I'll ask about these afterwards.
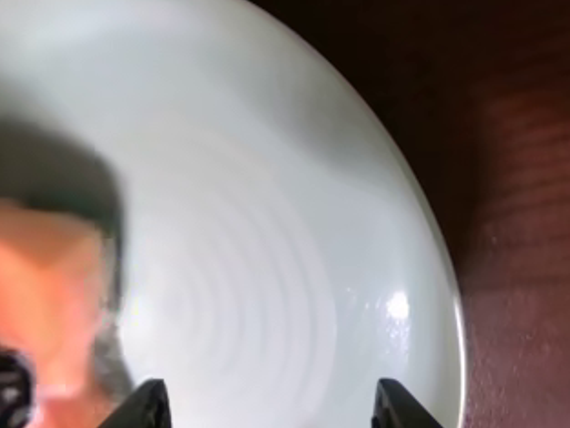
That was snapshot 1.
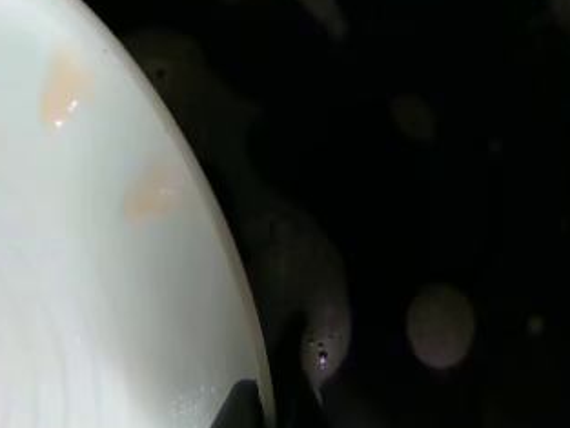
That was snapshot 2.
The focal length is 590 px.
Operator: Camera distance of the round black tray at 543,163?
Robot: 11.4 centimetres
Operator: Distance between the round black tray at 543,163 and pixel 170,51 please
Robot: 7.7 centimetres
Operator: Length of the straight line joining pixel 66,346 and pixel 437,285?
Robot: 7.6 centimetres
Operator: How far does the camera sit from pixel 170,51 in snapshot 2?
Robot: 12.0 centimetres
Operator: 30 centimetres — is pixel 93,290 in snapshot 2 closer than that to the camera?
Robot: yes
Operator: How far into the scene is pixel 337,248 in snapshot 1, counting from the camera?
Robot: 16.0 centimetres
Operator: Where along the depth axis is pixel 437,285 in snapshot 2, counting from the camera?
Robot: 11.6 centimetres
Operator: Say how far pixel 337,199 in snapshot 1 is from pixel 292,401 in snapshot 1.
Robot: 6.5 centimetres
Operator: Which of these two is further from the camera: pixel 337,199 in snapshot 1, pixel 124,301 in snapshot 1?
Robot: pixel 124,301 in snapshot 1
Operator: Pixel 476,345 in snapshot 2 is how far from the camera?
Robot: 11.7 centimetres
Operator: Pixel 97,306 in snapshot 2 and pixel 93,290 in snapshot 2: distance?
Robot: 0.3 centimetres
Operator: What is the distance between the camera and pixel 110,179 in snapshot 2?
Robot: 11.6 centimetres
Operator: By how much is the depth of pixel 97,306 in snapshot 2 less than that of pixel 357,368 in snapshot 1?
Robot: 4.8 centimetres
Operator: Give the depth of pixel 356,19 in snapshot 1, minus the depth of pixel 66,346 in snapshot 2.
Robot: 3.9 centimetres
